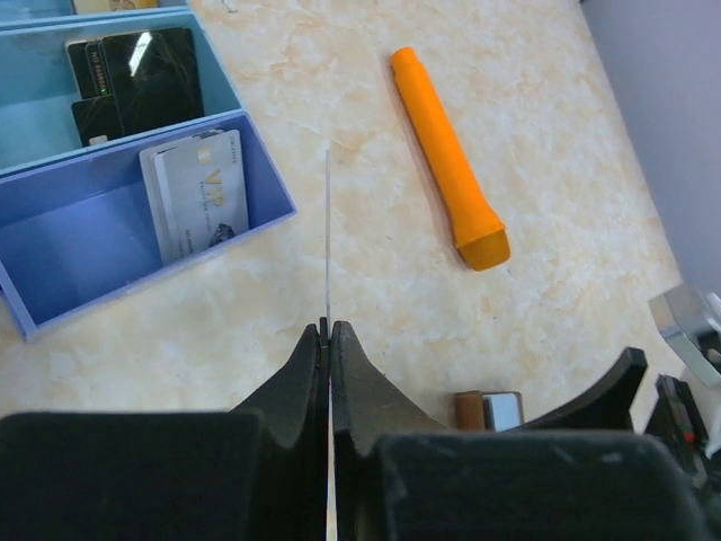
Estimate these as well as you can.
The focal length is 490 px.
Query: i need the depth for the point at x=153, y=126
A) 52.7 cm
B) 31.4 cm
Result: B)
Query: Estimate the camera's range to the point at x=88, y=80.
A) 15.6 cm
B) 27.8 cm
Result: B)
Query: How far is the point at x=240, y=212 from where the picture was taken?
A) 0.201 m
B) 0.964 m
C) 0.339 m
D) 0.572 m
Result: C)
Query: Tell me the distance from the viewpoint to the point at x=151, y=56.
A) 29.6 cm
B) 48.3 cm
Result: A)
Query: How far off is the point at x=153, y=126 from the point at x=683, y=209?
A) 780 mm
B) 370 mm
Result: A)
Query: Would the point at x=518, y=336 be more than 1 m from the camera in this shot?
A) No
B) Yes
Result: A)
